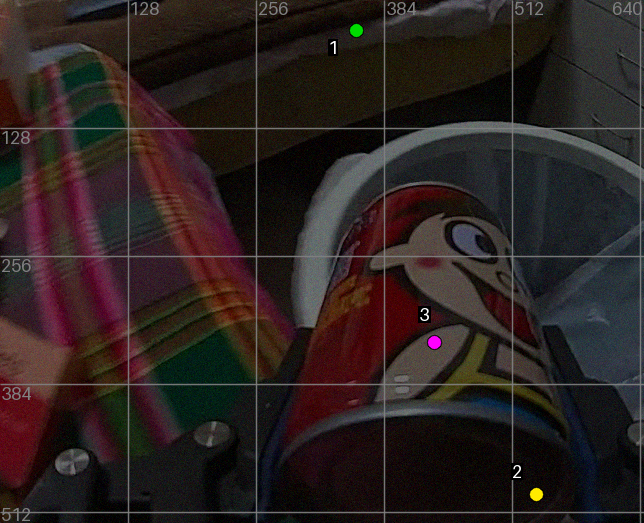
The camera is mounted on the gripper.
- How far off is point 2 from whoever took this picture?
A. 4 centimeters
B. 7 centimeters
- B
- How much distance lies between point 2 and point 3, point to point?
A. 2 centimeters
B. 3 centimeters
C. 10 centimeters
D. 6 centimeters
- B
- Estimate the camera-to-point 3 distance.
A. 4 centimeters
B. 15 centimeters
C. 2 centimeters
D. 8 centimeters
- D
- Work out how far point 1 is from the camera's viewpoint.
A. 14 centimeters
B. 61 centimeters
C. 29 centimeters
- B
